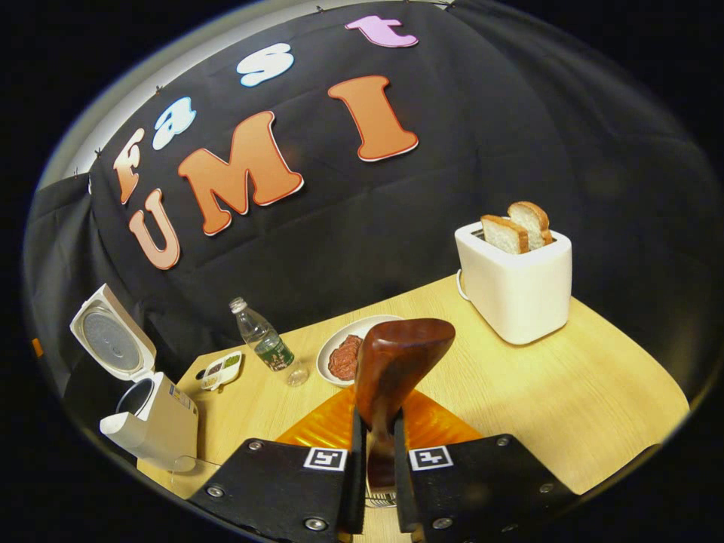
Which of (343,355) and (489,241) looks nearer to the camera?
(489,241)

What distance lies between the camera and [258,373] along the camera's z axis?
20.76 inches

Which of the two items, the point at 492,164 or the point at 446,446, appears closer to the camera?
the point at 446,446

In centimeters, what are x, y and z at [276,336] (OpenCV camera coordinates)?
(-16.1, 13.7, 42.1)

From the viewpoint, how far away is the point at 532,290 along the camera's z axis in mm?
252

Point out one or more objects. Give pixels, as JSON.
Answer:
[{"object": "table", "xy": [569, 407]}]

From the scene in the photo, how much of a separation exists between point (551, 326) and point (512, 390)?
126mm

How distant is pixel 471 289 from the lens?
0.429 m

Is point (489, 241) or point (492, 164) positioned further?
point (492, 164)

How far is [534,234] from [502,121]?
0.546 meters

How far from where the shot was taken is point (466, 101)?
1.631ft

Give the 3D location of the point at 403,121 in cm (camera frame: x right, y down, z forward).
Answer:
(10.8, -47.0, 54.6)

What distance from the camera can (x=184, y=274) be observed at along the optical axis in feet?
2.442

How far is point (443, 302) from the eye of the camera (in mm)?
517

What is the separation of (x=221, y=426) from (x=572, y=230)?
1.191 metres

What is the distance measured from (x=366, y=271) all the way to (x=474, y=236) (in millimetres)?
401

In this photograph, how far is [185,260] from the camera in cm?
71.5

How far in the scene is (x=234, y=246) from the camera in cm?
68.7
